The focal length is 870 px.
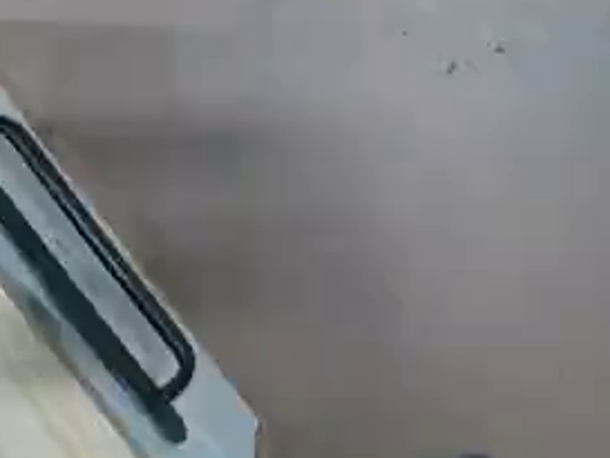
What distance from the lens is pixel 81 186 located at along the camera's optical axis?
0.572m

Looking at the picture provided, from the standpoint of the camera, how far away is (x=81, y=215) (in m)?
0.434

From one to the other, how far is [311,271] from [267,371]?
0.077m

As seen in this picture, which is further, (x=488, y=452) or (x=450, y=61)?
(x=488, y=452)

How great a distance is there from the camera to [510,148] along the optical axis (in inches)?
22.41

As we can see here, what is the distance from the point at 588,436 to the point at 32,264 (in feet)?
1.314

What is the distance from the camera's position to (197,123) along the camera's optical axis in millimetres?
565

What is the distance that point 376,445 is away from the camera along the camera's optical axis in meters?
0.606

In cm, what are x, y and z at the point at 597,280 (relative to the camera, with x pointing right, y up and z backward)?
(19.6, -3.4, -58.5)

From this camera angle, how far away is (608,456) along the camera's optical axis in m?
0.608

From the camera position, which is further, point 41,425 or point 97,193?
point 97,193

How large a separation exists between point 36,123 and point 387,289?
0.847 ft

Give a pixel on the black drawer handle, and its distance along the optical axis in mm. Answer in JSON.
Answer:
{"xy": [63, 266], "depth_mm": 424}

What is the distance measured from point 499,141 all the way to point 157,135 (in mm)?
224

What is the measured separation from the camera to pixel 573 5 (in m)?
0.553

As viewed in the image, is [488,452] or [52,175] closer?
[52,175]

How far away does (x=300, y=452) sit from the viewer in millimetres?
606

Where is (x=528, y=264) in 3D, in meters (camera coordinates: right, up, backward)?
(0.149, -0.024, -0.583)
